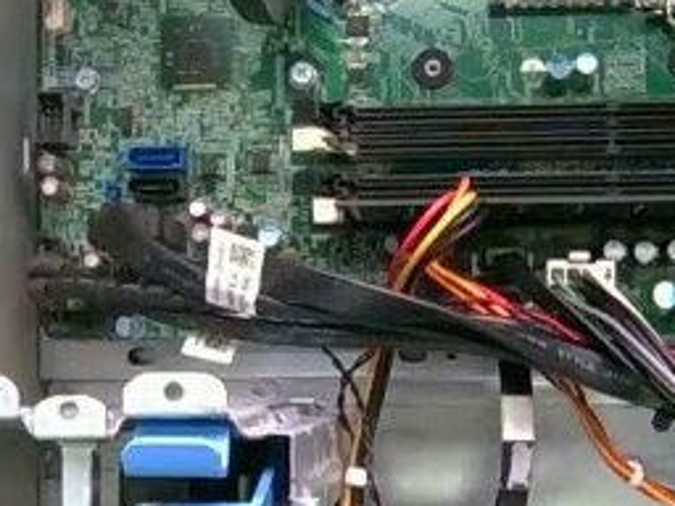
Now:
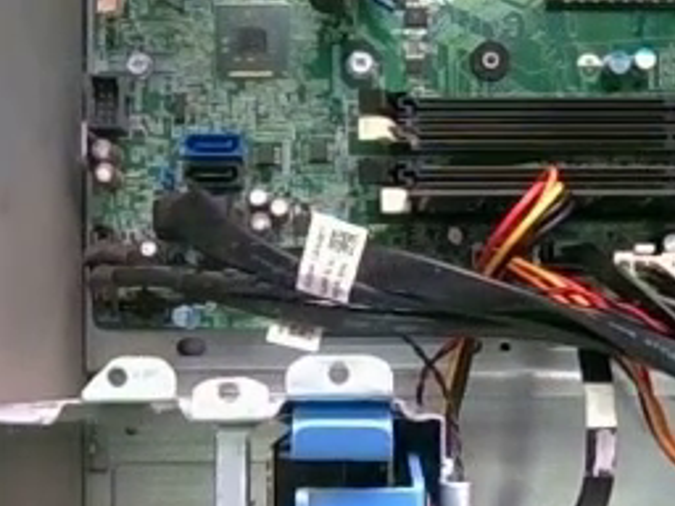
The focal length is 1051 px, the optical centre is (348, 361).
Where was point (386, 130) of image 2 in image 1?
[320, 140]
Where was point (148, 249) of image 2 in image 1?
[92, 260]
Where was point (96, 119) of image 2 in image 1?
[42, 135]
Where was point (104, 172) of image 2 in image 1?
[49, 186]
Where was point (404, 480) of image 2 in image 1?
[248, 496]
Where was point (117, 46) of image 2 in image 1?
[66, 62]
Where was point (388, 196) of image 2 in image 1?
[320, 206]
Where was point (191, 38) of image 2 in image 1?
[136, 52]
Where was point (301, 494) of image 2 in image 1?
out of view
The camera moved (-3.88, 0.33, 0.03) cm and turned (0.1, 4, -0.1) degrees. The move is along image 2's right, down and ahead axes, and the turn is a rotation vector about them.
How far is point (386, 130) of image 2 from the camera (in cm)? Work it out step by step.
In image 1: (320, 140)
Lens distortion: small
With the camera's turn undone = (320, 140) rotated by (-0.1, -4, 0.1) degrees = (247, 141)
Shift in x = 247 - 386 = -139 px
Pixels from centre = 247 - 348 = -101 px
Depth = (focal length × move right - pixels from centre × move ahead) / shift = (1051 × (-3.88) - (-101) × 0.03) / (-139) = (-4077.88 - (-3.03)) / (-139) = -4074.85 / (-139) = 29.3 cm
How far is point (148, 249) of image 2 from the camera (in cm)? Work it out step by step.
In image 1: (92, 260)
Lens distortion: small
With the camera's turn undone = (92, 260) rotated by (-0.1, -4, 0.1) degrees = (13, 259)
Shift in x = 13 - 148 = -135 px
Pixels from centre = 13 - 348 = -335 px
Depth = (focal length × move right - pixels from centre × move ahead) / shift = (1051 × (-3.88) - (-335) × 0.03) / (-135) = (-4077.88 - (-10.05)) / (-135) = -4067.83 / (-135) = 30.1 cm
